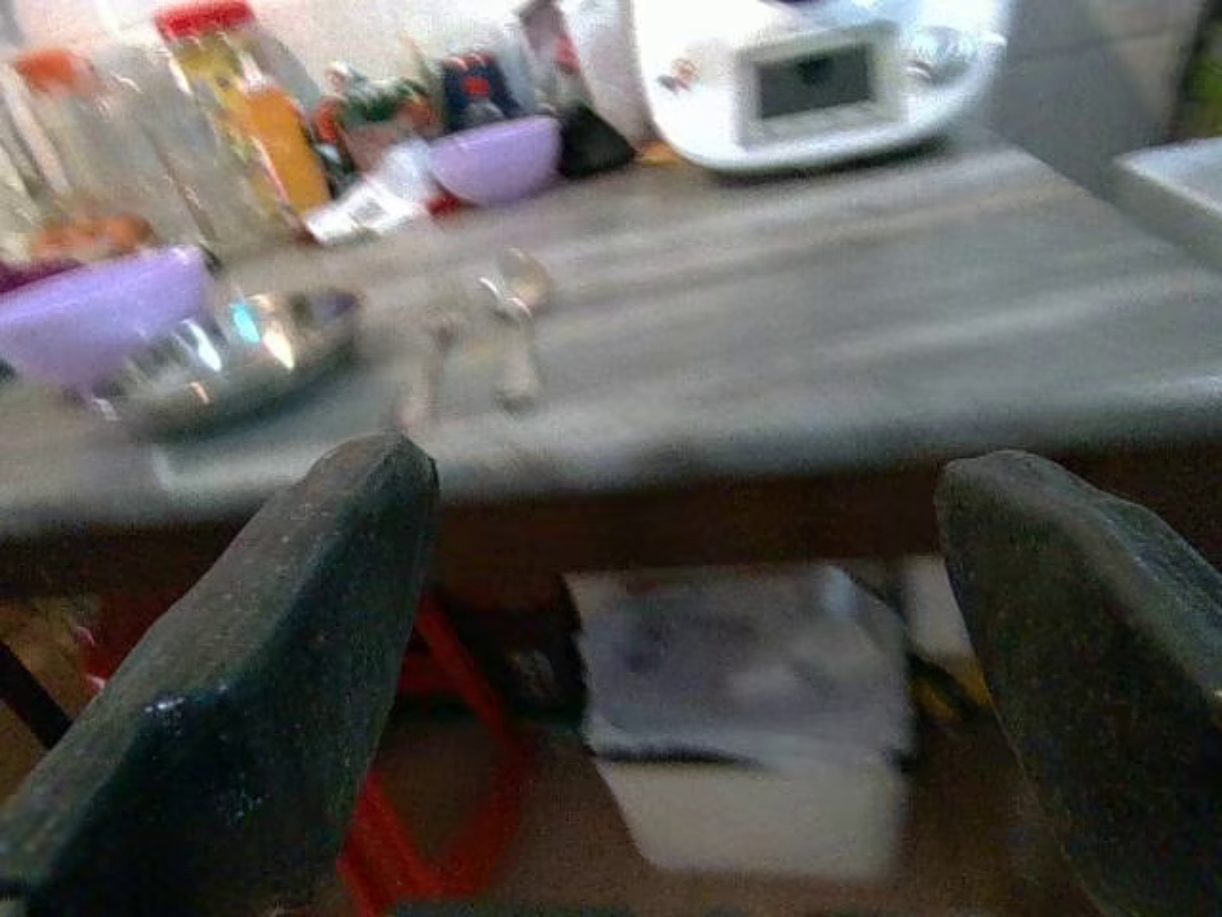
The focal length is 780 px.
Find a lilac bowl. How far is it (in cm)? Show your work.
Location: (493, 163)
Edge pixels: (435, 178), (560, 149)
Span in the image = sqrt((560 - 435)**2 + (178 - 149)**2) = 128 px
Actual span ~ 13.2 cm
Depth = focal length * actual span / span in the image = 780 * 13.2 / 128 = 80.4 cm
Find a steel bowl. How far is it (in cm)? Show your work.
Location: (210, 383)
Edge pixels: (102, 411), (358, 309)
Span in the image = sqrt((358 - 102)**2 + (411 - 309)**2) = 276 px
Actual span ~ 16.6 cm
Depth = focal length * actual span / span in the image = 780 * 16.6 / 276 = 46.9 cm
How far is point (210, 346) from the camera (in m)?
0.501
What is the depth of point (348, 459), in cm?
9.1
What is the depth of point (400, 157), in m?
0.853
